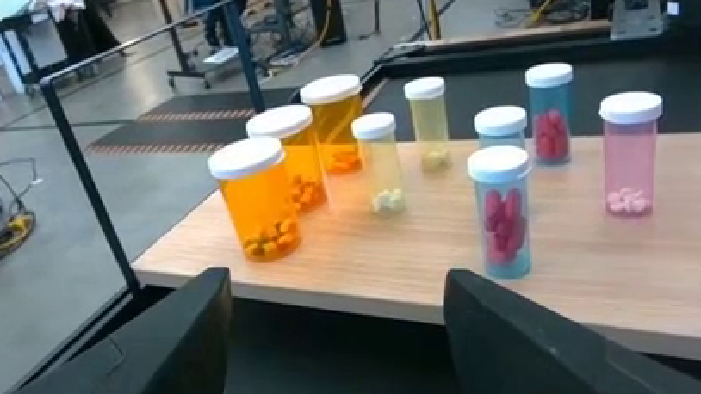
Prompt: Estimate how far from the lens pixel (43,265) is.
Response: Looks like 185 centimetres.

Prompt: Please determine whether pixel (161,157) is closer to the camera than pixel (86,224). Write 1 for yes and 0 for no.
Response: 0

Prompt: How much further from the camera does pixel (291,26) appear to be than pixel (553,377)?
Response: Roughly 327 centimetres farther from the camera.

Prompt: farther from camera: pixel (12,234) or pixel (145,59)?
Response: Pixel (145,59) is deeper.

